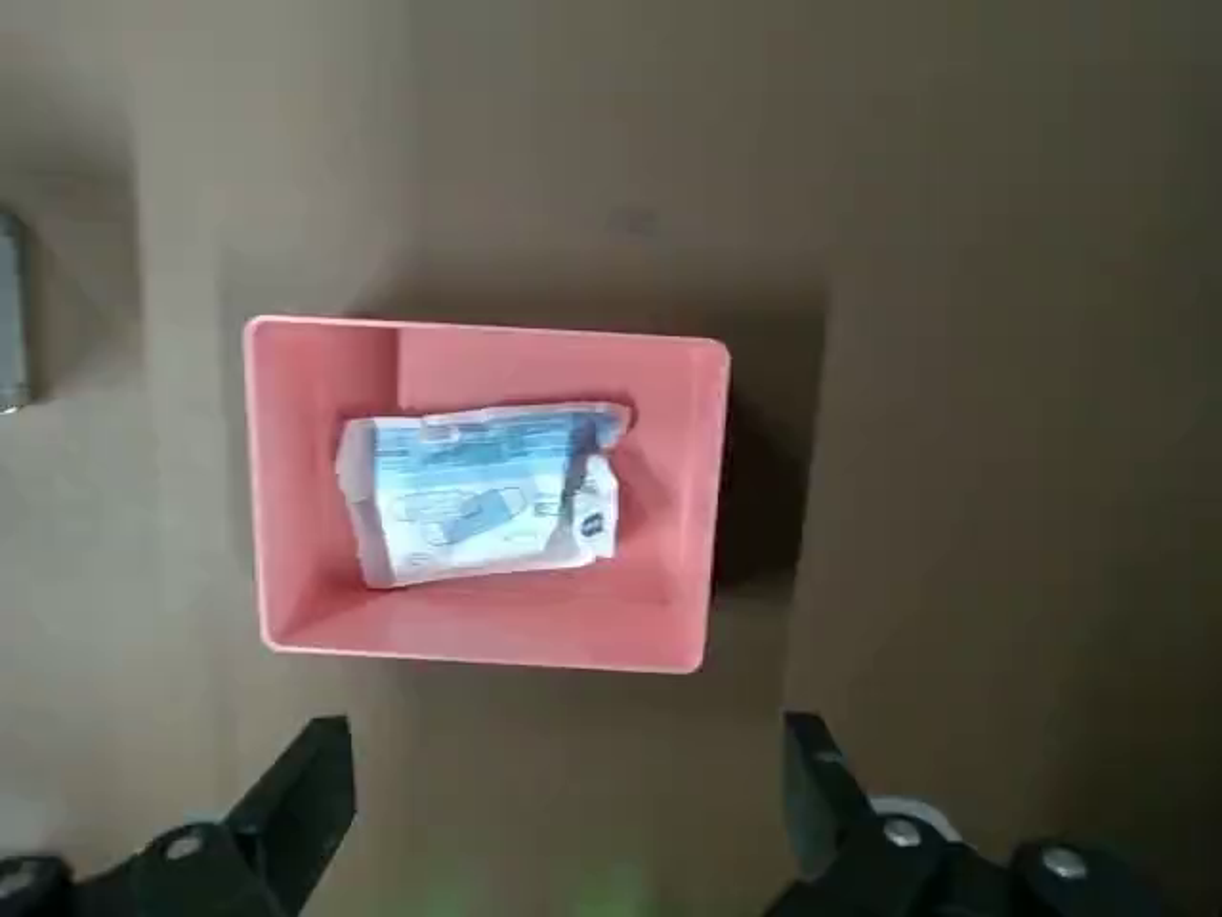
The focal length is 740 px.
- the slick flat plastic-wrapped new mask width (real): 5 in
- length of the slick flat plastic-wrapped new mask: 7 in
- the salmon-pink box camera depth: 21 in
